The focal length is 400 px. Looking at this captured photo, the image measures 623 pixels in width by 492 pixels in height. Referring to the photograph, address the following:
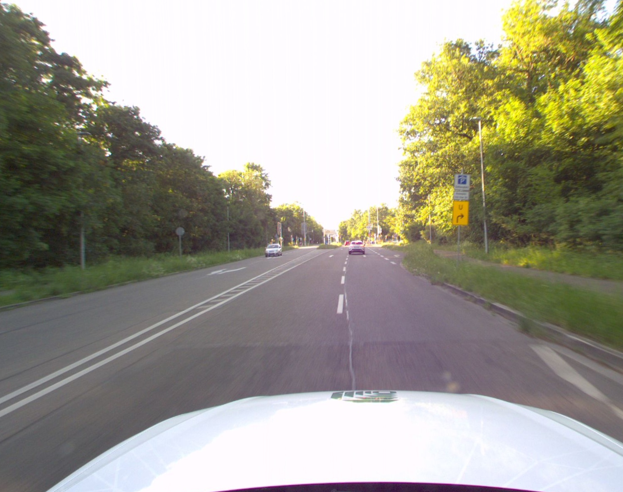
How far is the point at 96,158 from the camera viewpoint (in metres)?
26.7

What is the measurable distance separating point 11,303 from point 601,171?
25.2 m

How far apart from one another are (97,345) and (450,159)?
97.2 feet

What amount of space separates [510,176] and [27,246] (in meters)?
27.1

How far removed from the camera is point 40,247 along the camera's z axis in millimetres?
21826

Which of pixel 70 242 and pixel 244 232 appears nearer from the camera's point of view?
pixel 70 242

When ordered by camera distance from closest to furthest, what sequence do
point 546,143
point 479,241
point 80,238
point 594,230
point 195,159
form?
1. point 594,230
2. point 546,143
3. point 80,238
4. point 479,241
5. point 195,159

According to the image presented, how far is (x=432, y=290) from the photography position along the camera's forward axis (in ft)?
38.7

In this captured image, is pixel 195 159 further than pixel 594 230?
Yes

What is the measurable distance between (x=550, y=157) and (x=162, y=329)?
69.9 ft

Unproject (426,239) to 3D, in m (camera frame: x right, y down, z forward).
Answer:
(19.45, -1.10, 64.28)

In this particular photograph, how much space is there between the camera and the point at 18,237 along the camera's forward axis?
21.1m

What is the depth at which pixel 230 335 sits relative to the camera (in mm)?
6703

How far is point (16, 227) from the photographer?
67.1 feet

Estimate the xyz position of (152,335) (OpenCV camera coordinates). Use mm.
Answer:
(-2508, 1426, 6879)

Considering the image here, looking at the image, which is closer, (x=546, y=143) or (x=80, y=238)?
(x=546, y=143)

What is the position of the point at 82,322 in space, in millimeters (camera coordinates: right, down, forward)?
(-4576, 1519, 8840)

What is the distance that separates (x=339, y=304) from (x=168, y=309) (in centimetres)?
395

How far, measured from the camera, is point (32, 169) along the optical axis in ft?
71.1

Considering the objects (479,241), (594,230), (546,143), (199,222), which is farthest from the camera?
(199,222)

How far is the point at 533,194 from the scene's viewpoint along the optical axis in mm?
19993

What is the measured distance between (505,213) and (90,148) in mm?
24175

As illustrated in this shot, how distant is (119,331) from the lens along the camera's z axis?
737cm
